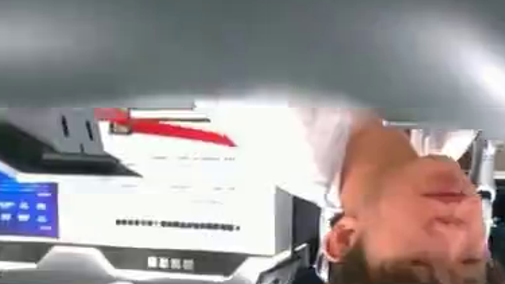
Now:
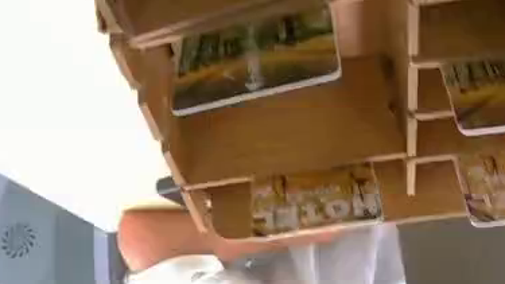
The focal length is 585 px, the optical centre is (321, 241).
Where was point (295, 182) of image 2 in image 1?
out of view
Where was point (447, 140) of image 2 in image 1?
out of view
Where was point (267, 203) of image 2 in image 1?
out of view
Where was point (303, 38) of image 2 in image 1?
out of view
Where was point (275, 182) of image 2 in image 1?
out of view
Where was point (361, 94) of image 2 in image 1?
out of view
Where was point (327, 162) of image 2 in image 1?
out of view
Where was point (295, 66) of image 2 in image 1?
out of view
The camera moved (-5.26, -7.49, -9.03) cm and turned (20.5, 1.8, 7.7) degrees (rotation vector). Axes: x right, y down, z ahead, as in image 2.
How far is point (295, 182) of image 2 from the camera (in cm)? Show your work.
Same point in image 1: out of view, so can't triangulate
Depth ≈ 25.6 cm
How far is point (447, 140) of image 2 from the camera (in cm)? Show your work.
Same point in image 1: out of view, so can't triangulate
Depth ≈ 25.8 cm
